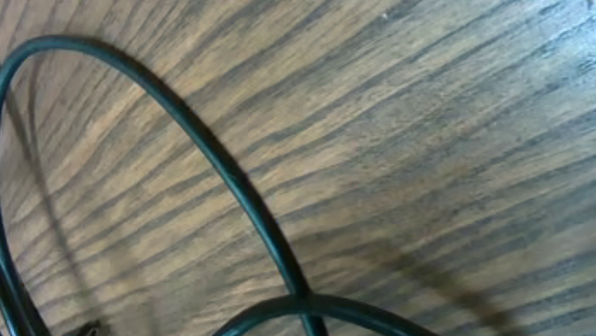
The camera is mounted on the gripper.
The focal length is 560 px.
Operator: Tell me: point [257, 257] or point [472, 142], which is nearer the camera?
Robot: Point [472, 142].
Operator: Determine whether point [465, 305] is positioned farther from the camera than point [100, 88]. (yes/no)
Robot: No.
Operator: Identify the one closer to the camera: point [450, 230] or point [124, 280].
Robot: Point [450, 230].
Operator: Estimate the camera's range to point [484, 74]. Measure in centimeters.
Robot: 9.4 centimeters.
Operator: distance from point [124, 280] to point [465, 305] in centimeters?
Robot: 12.5 centimeters.
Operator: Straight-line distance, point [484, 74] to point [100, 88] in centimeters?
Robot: 11.7 centimeters.
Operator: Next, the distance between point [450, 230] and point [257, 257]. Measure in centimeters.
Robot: 5.7 centimeters.
